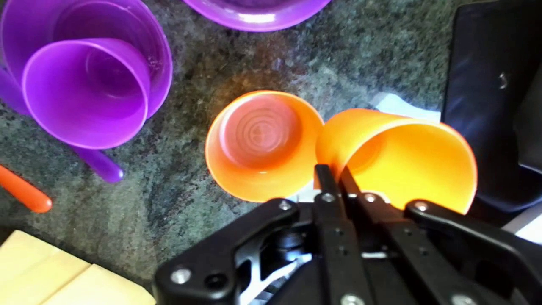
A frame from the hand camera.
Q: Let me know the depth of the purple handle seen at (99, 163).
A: Around 319 mm
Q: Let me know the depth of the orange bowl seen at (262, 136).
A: Around 340 mm
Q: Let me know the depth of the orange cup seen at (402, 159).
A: Around 208 mm
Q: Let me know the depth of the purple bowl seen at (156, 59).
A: Around 288 mm
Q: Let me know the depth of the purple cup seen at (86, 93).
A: Around 268 mm
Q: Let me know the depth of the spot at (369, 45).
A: Around 321 mm
